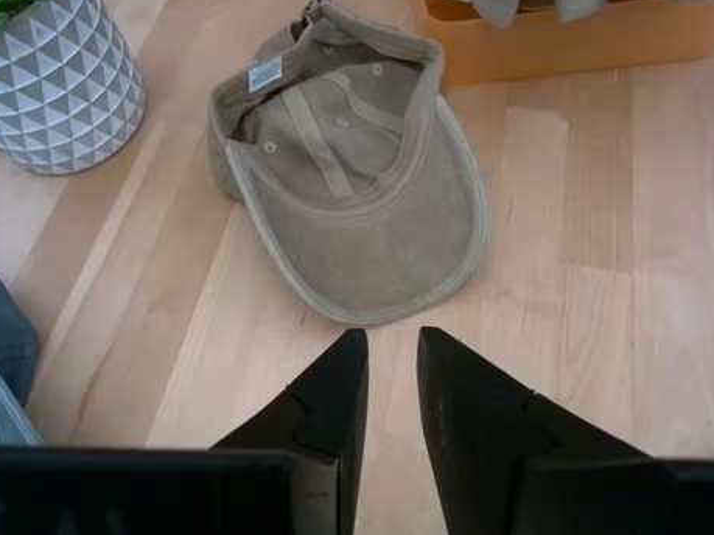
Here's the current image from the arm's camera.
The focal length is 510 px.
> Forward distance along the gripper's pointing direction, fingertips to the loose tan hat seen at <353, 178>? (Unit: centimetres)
28.0 centimetres
